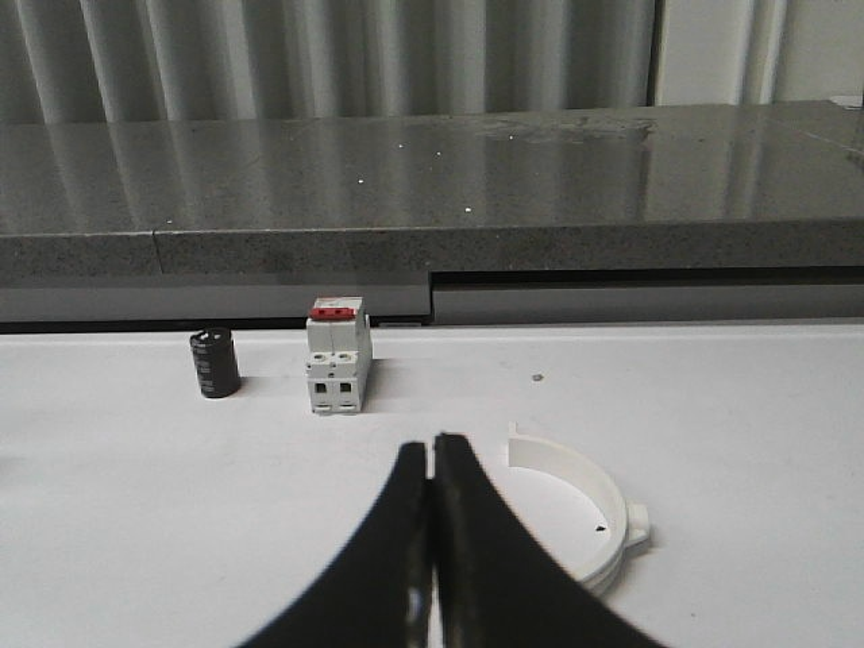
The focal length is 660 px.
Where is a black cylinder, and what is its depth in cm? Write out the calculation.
Position in the image: (211, 344)
Edges: (208, 328), (221, 397)
Span in pixels = √((221 - 208)² + (397 - 328)²) = 70 px
Actual span ≈ 5.3 cm
Depth = focal length · actual span / span in pixels = 660 · 5.3 / 70 = 50.0 cm
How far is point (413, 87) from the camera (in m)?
1.085
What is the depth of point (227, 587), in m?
0.339
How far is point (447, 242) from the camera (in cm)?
55.5
